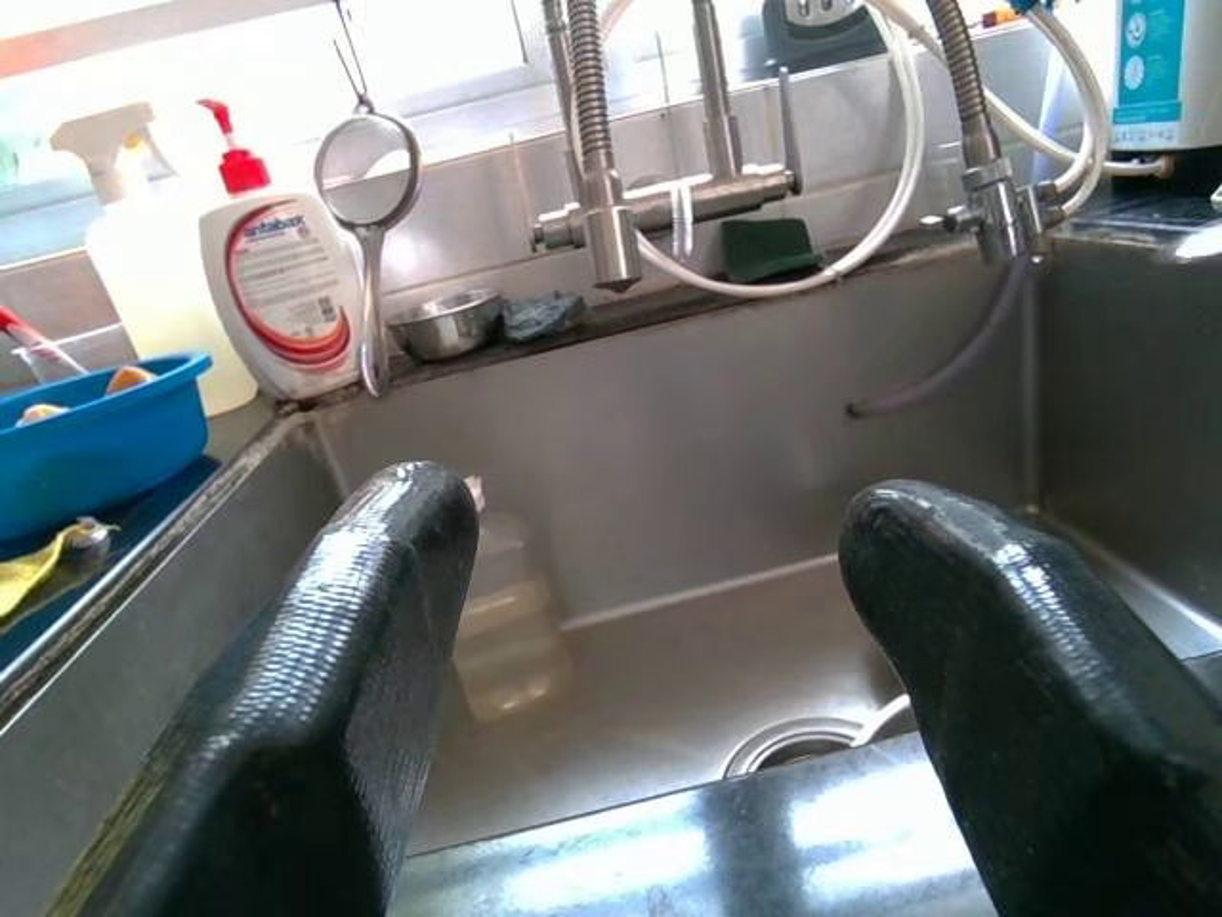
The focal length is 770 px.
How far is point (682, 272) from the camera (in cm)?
50.4
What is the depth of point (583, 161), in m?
0.350
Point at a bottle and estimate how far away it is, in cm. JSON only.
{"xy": [281, 272], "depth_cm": 49.6}
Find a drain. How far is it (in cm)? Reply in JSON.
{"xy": [799, 740], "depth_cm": 45.8}
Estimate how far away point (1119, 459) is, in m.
0.493
